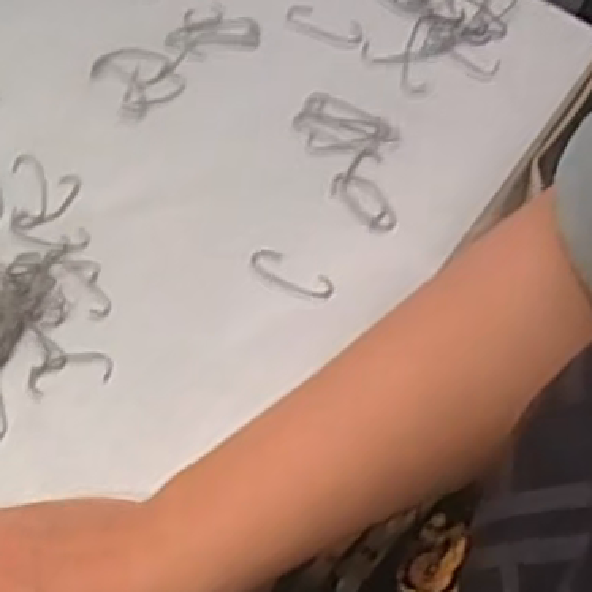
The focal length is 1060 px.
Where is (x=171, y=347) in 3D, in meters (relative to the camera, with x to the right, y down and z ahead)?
(-0.056, 0.023, 0.470)

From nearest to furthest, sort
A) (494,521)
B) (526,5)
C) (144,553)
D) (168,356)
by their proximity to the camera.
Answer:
(494,521) → (144,553) → (168,356) → (526,5)

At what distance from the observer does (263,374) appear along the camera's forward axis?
0.471 meters

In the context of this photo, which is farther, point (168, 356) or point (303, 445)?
point (168, 356)

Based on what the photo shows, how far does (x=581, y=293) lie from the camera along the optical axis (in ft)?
1.274

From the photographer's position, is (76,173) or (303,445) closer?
(303,445)

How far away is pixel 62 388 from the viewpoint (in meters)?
0.452

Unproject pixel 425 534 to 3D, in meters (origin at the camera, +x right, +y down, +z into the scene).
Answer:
(0.055, 0.104, 0.474)

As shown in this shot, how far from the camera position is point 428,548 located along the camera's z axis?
0.469 metres

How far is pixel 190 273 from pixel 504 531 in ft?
0.745

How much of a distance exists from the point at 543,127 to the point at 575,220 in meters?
0.172

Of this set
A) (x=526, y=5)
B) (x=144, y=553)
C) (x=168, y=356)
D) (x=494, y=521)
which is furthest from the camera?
(x=526, y=5)

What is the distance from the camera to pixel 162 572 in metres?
0.380

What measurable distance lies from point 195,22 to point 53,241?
0.503ft

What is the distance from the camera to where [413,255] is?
509 mm

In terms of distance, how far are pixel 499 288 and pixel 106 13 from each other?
0.270 m

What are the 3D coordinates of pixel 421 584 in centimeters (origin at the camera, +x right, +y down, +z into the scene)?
(5.0, 11.9, 44.5)

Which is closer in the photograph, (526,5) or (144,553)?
(144,553)

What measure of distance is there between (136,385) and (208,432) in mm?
38

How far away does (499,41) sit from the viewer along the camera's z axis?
0.568 metres

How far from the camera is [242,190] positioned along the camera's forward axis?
0.513m

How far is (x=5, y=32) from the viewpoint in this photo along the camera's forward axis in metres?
0.537
